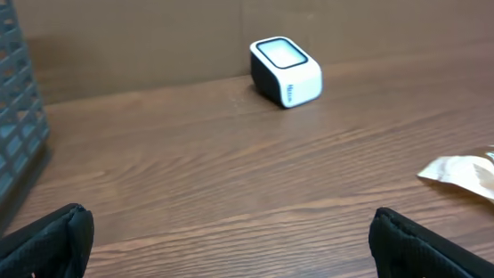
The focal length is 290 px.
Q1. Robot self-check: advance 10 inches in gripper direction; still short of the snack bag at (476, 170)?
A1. nope

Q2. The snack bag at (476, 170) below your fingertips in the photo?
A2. nope

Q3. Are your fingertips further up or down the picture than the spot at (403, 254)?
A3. up

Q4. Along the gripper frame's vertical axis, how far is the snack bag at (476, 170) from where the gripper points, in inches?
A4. down 4.0 inches

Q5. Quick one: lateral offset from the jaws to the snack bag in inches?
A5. right 9.9 inches

